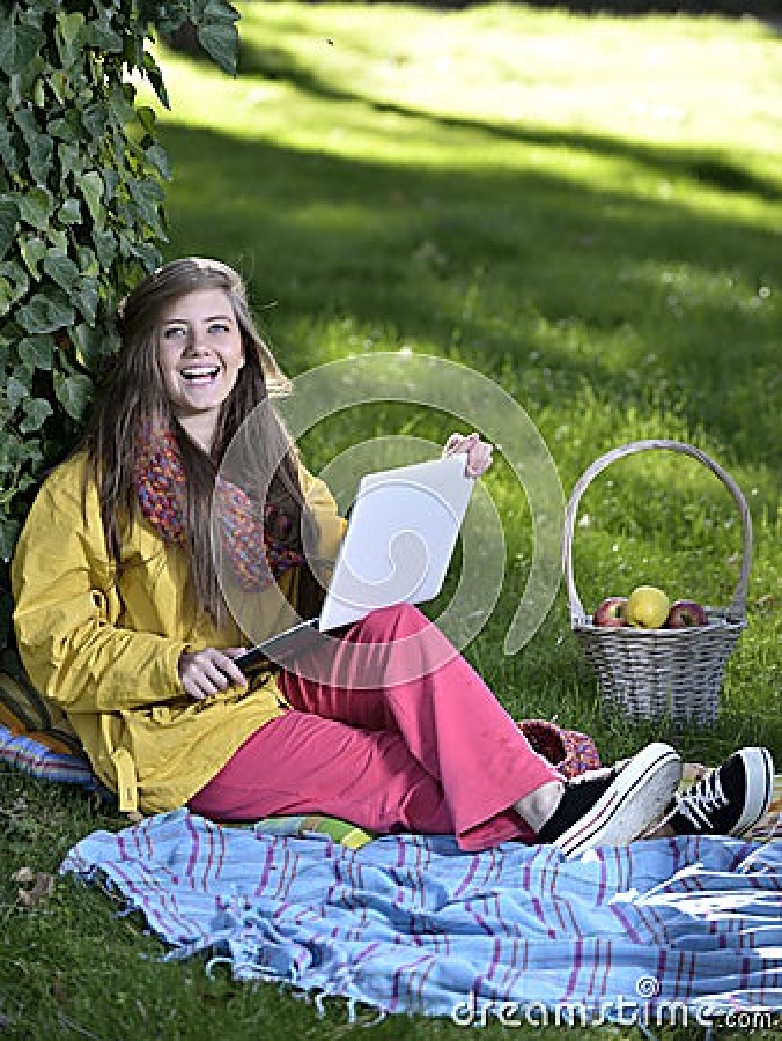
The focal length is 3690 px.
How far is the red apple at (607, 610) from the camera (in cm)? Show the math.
Edge pixels: (593, 616), (624, 616)
Physical size ≈ 6.6 cm
Size in the image = 624 − 593 = 31 px
Depth = focal length × physical size ÷ size in the image = 3690 × 6.6 ÷ 31 = 785.6 cm
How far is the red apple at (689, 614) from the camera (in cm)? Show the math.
Edge pixels: (668, 617), (707, 617)
Physical size ≈ 8.3 cm
Size in the image = 707 − 668 = 39 px
Depth = focal length × physical size ÷ size in the image = 3690 × 8.3 ÷ 39 = 785.3 cm
